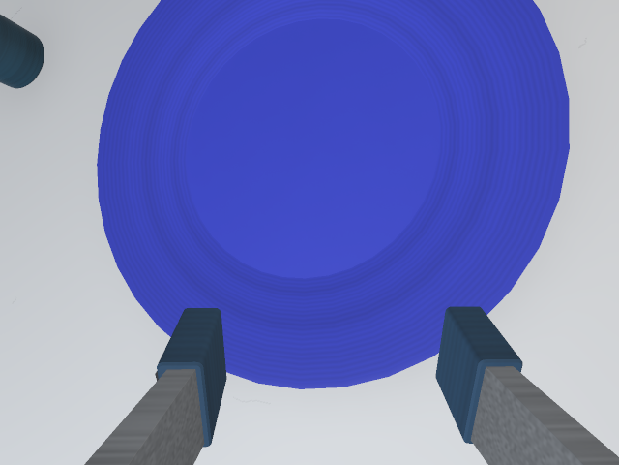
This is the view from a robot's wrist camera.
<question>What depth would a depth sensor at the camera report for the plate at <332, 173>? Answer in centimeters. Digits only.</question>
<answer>23.0</answer>
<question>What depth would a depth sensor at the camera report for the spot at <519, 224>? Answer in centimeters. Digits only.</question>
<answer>18.8</answer>
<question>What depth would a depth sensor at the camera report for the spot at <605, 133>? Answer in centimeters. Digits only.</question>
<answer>19.6</answer>
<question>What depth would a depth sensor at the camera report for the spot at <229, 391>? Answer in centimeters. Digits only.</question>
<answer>23.9</answer>
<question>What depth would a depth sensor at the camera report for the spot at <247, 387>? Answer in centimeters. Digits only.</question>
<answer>23.6</answer>
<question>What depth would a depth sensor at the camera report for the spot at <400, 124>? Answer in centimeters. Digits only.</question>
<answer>22.1</answer>
